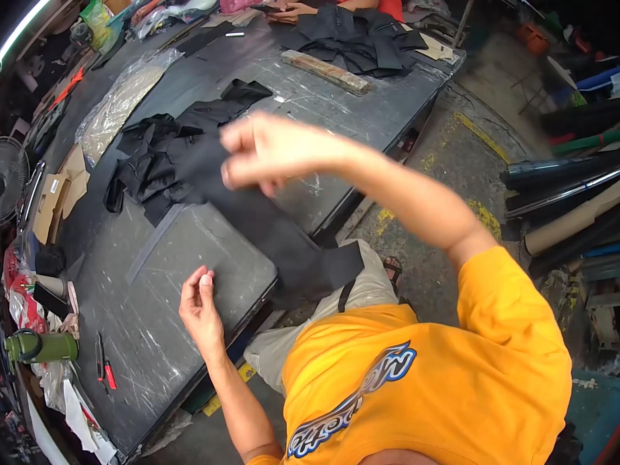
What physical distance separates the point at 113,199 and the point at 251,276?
45.0 centimetres

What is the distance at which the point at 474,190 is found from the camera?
1342 mm

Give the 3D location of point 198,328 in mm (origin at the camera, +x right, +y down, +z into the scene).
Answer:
(-175, 150, 323)

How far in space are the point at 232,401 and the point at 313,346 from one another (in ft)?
0.584

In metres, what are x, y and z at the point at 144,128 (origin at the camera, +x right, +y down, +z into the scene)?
(-0.416, -0.270, 0.455)

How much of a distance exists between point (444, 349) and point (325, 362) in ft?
0.627

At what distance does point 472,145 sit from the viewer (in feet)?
4.554

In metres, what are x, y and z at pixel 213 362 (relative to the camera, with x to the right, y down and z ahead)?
(-0.158, 0.210, 0.324)

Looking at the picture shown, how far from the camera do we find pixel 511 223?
4.166 ft

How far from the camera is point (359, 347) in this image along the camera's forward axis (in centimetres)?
32.7

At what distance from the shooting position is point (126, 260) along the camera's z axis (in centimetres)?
45.6

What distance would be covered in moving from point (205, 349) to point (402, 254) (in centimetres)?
114.5

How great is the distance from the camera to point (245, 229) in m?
0.287

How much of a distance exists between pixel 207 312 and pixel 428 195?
0.350 meters

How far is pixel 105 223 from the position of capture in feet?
1.611

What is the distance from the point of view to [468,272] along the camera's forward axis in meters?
0.231

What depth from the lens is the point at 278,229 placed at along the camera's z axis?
12.04 inches
